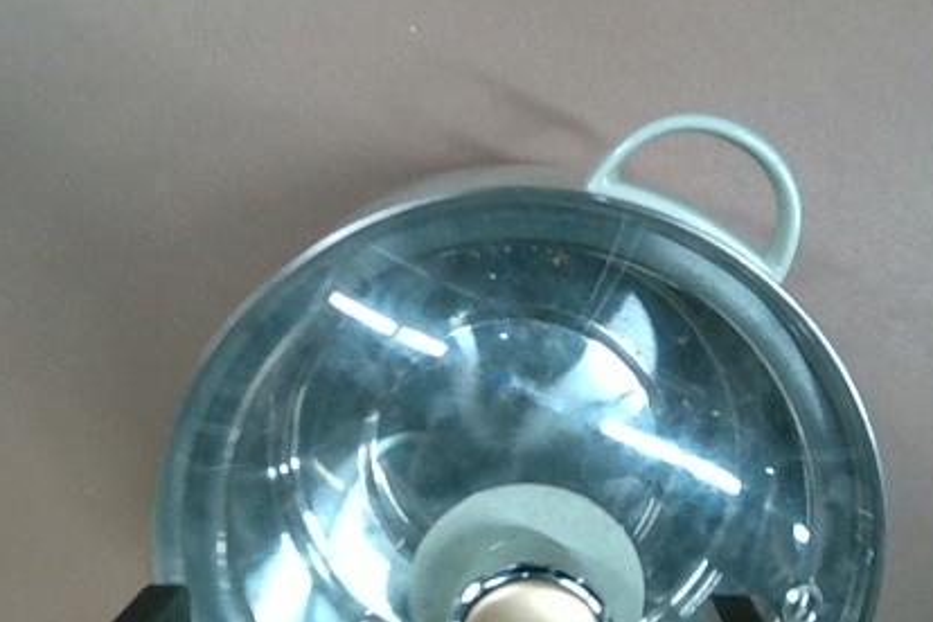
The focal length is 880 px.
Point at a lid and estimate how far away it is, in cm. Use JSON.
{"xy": [456, 350], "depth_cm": 33.0}
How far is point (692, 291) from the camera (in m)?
0.29
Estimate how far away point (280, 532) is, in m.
0.32
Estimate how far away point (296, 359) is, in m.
0.29
